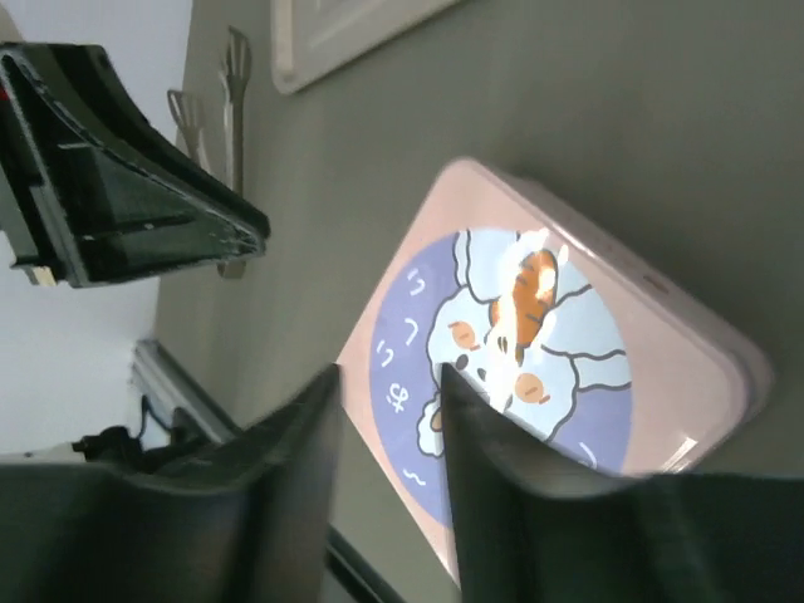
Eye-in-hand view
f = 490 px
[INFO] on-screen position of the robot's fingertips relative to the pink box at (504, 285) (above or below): below
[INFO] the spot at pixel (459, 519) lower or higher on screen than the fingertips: lower
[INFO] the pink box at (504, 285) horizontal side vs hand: right
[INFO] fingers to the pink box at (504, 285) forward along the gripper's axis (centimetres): 8.2
